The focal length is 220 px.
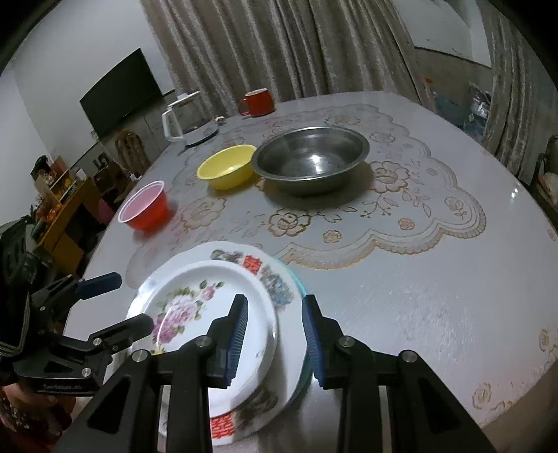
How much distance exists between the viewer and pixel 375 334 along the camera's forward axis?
0.160m

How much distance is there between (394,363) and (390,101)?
0.765 metres

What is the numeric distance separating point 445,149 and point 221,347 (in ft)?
1.571

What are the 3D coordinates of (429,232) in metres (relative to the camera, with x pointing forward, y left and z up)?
(0.203, -0.182, 0.013)

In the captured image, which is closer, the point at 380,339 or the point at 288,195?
the point at 380,339

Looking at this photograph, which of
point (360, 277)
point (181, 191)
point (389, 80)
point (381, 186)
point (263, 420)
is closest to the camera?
point (263, 420)

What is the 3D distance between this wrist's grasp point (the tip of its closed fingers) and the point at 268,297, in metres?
0.041

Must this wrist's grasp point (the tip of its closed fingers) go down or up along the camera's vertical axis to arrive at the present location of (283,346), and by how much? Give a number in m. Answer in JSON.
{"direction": "down", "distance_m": 0.037}

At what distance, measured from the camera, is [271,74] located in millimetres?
1328

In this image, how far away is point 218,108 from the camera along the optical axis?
5.213 feet

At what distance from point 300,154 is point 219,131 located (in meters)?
0.432

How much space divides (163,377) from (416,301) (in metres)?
0.204

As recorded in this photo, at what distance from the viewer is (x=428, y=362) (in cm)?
12.6

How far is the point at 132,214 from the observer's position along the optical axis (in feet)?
1.216

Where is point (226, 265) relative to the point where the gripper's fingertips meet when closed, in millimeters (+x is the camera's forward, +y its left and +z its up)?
(75, 47, 15)

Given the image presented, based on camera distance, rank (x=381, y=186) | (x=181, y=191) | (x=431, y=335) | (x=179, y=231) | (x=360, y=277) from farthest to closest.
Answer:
(x=181, y=191)
(x=179, y=231)
(x=381, y=186)
(x=360, y=277)
(x=431, y=335)

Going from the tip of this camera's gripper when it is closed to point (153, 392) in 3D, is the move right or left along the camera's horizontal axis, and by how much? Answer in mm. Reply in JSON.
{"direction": "left", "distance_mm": 45}

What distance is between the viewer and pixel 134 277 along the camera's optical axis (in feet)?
0.950

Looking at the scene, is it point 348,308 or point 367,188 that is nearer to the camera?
point 348,308

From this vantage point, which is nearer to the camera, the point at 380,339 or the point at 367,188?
the point at 380,339

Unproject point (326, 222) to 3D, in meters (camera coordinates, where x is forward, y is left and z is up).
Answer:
(0.256, -0.064, 0.026)

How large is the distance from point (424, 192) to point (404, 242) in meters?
0.105

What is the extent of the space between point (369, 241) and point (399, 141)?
276mm

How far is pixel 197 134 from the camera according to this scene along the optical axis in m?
0.586

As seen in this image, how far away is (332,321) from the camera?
9.2 cm

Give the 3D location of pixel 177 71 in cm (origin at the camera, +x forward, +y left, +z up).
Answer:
(124.9, 82.7, 146.9)

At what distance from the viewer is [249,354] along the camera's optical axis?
16.1 centimetres
